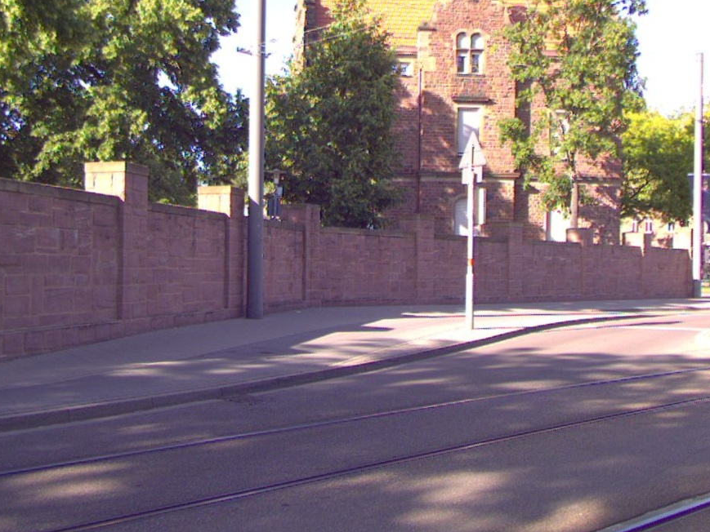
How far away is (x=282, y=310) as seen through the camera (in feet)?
57.8

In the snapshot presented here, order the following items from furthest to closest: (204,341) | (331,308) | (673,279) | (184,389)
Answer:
(673,279) > (331,308) > (204,341) > (184,389)

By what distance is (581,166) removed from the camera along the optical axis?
46.1 m

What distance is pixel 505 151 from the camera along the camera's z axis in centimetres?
4469

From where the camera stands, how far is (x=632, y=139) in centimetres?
6827

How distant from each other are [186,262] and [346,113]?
12.8 meters

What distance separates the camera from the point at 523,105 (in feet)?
150

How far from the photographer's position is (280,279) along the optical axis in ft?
65.3

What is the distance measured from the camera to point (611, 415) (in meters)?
8.35

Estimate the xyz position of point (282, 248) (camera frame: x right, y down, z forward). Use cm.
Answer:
(-183, -42, 1985)

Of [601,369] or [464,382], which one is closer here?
[464,382]

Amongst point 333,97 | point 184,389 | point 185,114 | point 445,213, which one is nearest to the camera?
point 184,389

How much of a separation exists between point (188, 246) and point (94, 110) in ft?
61.5

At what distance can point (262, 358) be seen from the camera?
10.8 metres

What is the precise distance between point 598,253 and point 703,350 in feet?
62.9

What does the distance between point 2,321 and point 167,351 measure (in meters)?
2.22

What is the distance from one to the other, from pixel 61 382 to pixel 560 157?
34.5 meters

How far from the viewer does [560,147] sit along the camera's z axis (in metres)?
39.7

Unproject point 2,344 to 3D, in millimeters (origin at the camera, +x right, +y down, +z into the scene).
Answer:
(-4521, 977, 9881)

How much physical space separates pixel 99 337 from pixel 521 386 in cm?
607

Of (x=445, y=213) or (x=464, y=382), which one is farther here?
(x=445, y=213)

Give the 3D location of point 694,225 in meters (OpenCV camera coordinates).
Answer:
(15.20, -1.78, 38.41)

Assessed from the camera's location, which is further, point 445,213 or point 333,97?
point 445,213
